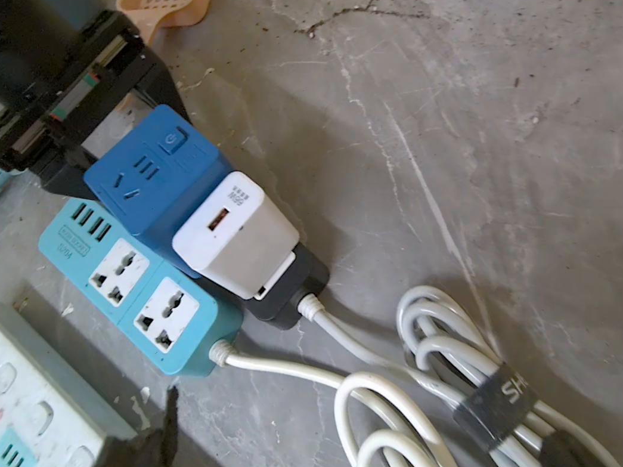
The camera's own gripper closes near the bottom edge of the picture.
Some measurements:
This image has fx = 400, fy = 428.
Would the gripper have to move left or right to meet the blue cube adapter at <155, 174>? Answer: The blue cube adapter at <155, 174>? left.
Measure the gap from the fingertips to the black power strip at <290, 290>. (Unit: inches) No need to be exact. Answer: About 6 in straight-line.
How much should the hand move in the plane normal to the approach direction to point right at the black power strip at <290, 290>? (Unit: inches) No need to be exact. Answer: It's 1 in left and 2 in down.
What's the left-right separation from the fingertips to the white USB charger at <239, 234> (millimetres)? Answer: Probably 53 mm left.
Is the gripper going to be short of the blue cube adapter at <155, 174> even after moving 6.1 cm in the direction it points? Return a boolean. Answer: True
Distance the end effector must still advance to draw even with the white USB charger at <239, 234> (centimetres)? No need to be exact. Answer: 11 cm.
